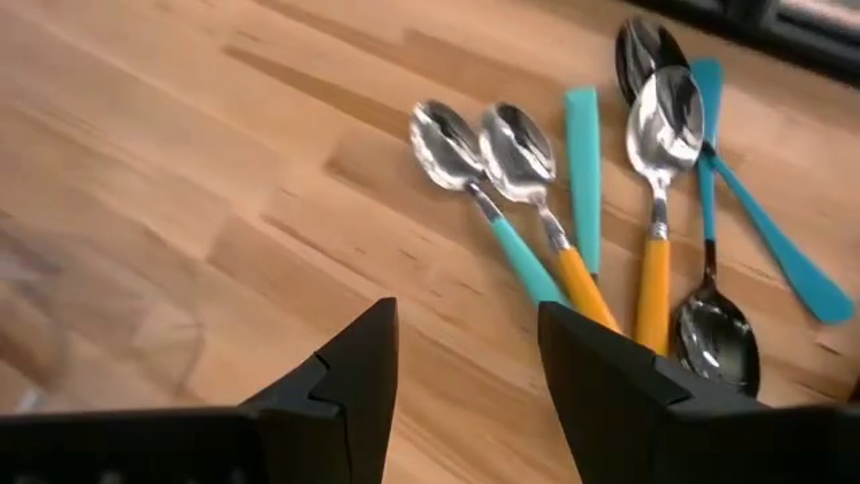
Q: lateral/vertical alignment correction for the teal utensil handle at pixel x=581, y=100
A: 7.1 centimetres right, 4.4 centimetres up
Q: How far does the hand have to reach forward to get level with the teal utensil handle at pixel x=581, y=100?
A: 16.5 centimetres
Q: How far off is the orange handle at pixel x=586, y=297 from whoever took this picture?
A: 23.3 centimetres
Q: Is the orange handle at pixel x=586, y=297 left or right of the gripper, and by how much?
A: 6.9 centimetres right
